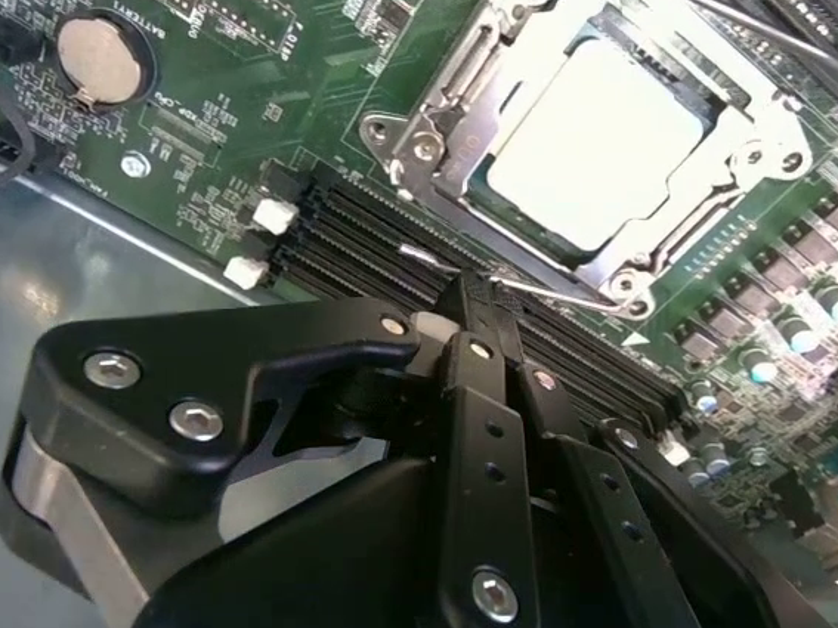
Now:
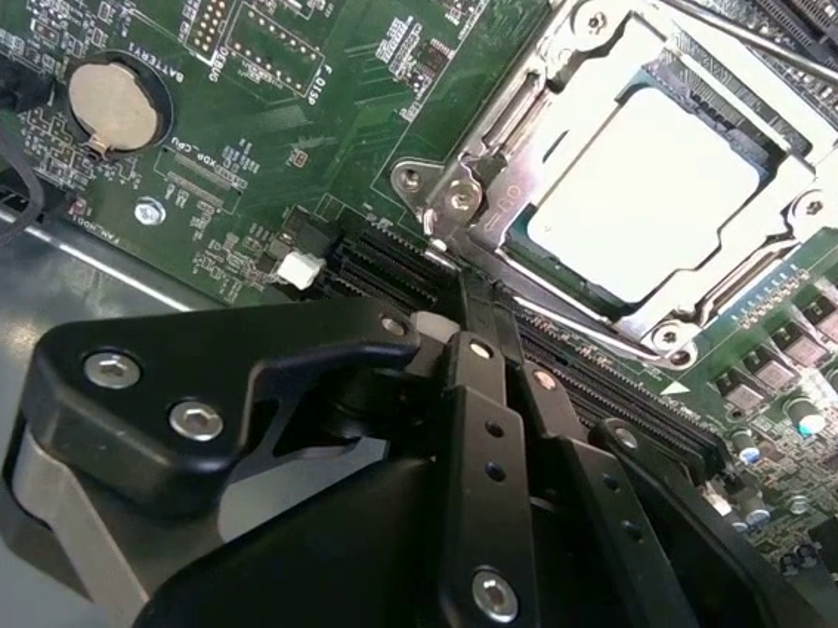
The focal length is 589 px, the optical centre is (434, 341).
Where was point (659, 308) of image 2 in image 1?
[615, 256]
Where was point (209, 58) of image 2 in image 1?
[188, 15]
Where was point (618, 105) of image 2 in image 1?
[567, 57]
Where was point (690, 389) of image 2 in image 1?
[650, 340]
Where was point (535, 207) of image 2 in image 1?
[494, 156]
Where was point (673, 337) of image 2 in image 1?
[629, 285]
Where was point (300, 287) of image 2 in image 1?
[276, 233]
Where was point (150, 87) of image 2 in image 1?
[133, 42]
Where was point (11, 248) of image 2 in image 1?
[2, 196]
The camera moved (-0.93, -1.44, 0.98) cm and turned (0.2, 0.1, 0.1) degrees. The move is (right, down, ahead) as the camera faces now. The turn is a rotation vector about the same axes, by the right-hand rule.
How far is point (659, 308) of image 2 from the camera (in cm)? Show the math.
Same point in image 1: (615, 256)
Lens distortion: small
With the camera's turn undone = (615, 256) rotated by (-0.2, -0.1, -0.1) degrees = (614, 258)
Shift in y = 258 − 308 = -50 px
Pixels from centre = 258 − 341 = -83 px
Depth = (focal length × move down − pixels from centre × move ahead) / shift = (589 × (-1.44) − (-83) × 0.98) / (-50) = (-848.16 − (-81.34)) / (-50) = -766.82 / (-50) = 15.3 cm
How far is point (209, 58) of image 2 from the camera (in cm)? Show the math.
Same point in image 1: (188, 15)
Lens distortion: small
With the camera's turn undone = (188, 15) rotated by (-0.2, -0.1, -0.1) degrees = (187, 18)
Shift in y = 18 − 58 = -40 px
Pixels from centre = 18 − 341 = -323 px
Depth = (focal length × move down − pixels from centre × move ahead) / shift = (589 × (-1.44) − (-323) × 0.98) / (-40) = (-848.16 − (-316.54)) / (-40) = -531.62 / (-40) = 13.3 cm
